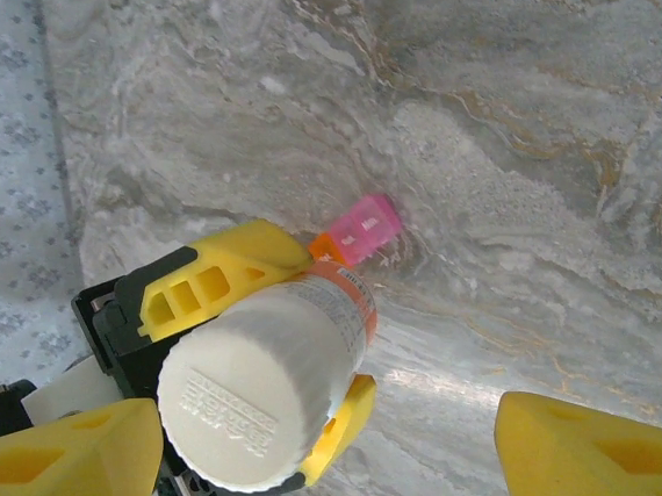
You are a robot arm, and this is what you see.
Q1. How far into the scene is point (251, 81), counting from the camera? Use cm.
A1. Around 45.2 centimetres.

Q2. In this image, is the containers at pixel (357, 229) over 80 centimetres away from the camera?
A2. No

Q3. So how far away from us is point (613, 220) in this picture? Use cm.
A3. Estimated at 29.7 centimetres.

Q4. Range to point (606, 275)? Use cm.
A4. It's 30.5 centimetres away.

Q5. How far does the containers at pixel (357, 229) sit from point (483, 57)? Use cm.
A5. roughly 16.0 centimetres

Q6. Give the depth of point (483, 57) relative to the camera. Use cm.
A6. I'd say 32.5 centimetres.

